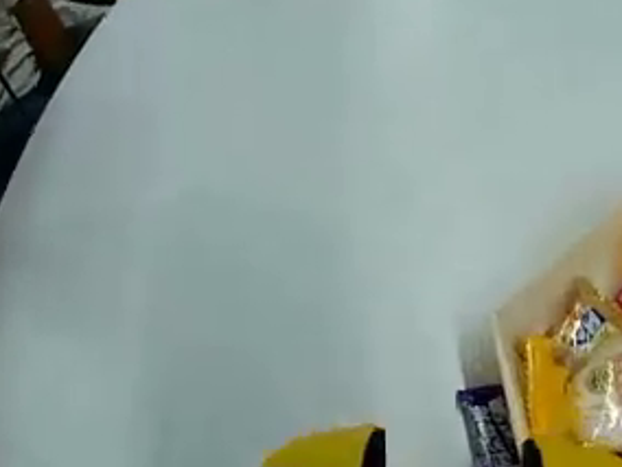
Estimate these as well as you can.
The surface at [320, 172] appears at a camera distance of 25 cm.
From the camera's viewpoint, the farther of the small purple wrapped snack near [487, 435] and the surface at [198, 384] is the surface at [198, 384].
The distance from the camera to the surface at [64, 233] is 26 cm.
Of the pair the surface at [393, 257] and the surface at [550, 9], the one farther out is the surface at [550, 9].
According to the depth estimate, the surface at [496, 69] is 27 cm from the camera.
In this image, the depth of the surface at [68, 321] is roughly 22 cm.
